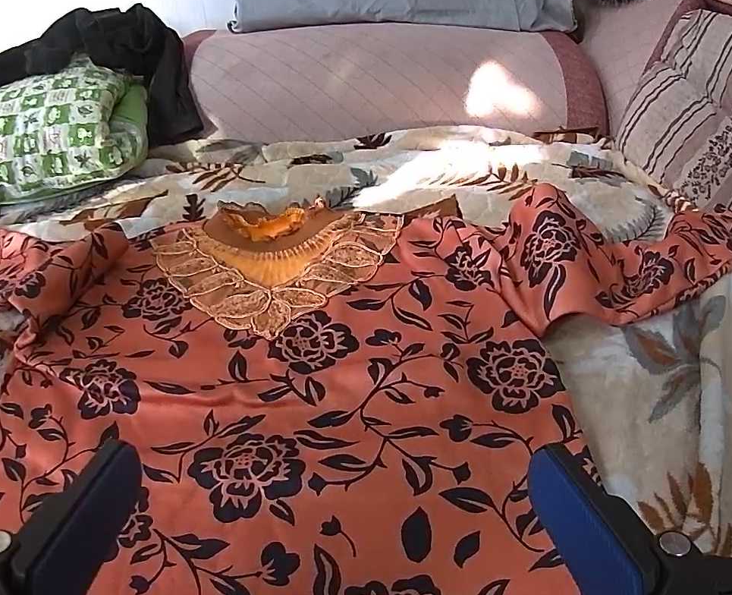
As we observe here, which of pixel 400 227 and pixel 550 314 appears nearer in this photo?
pixel 550 314

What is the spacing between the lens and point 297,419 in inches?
12.43

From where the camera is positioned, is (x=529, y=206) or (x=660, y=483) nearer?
(x=660, y=483)

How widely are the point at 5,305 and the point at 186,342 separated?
0.257 m

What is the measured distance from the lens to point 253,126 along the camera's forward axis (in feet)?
2.260

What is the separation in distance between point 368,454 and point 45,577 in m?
0.240

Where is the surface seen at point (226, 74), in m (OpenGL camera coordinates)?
(-0.221, 0.363, -0.671)

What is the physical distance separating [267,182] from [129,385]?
14.62 inches

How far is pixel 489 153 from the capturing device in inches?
26.22

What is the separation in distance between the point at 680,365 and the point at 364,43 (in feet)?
2.133

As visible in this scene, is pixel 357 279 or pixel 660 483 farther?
pixel 357 279

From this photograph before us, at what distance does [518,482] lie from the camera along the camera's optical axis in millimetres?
269

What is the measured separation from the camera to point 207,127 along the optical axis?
68.2 cm

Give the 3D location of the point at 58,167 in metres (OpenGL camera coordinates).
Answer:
(-0.443, 0.193, -0.553)

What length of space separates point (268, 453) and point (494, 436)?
150 millimetres

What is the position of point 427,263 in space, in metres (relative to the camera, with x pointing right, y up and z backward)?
(0.061, 0.033, -0.458)

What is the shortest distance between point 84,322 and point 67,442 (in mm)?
150

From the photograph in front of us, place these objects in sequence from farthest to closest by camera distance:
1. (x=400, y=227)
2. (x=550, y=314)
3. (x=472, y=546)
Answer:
(x=400, y=227)
(x=550, y=314)
(x=472, y=546)

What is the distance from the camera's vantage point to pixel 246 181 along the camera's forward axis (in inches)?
24.06

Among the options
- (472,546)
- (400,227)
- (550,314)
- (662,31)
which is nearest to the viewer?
(472,546)

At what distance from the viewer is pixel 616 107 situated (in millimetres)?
705

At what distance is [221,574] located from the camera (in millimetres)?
219

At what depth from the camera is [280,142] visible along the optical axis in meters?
0.701
